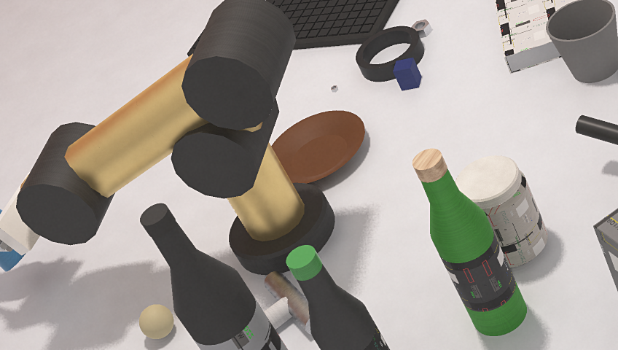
| the nut seen at (x=422, y=28) camera distance | 5.7ft. |
| the point at (x=439, y=319) distance to camera | 4.3ft. |
| the bottle seen at (x=332, y=307) depth from viewpoint | 3.8ft. |
